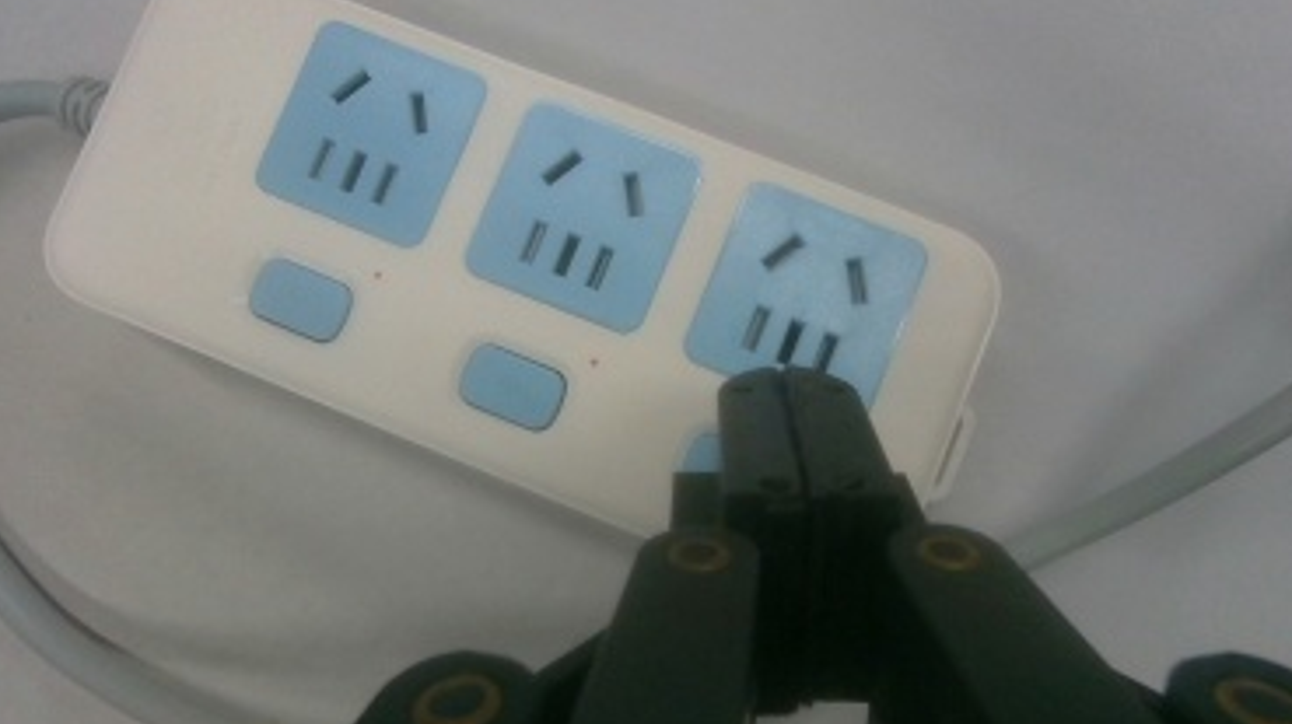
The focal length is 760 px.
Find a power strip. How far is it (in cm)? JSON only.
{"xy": [432, 236], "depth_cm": 13.3}
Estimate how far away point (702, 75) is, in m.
0.16
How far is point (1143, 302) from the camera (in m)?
0.16
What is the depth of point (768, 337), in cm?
13.1
